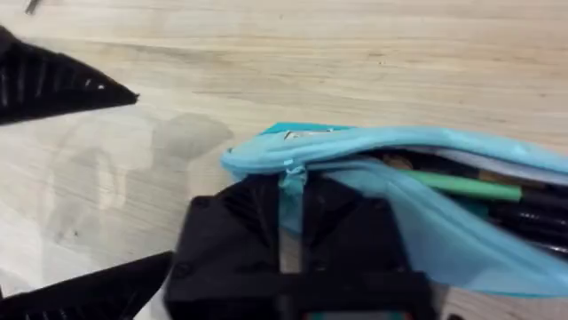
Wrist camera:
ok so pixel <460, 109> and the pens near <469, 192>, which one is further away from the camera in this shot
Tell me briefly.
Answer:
Pixel <460, 109> is the more distant one.
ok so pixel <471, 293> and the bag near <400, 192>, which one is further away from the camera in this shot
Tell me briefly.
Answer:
Pixel <471, 293> is the more distant one.
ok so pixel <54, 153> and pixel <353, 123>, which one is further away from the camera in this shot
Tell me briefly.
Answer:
Pixel <54, 153> is the more distant one.
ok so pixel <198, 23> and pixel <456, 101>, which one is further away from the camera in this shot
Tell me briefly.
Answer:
Pixel <198, 23> is the more distant one.
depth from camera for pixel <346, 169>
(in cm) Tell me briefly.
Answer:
Looks like 18.9 cm.
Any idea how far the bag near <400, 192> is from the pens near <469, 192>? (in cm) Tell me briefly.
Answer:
roughly 4.0 cm
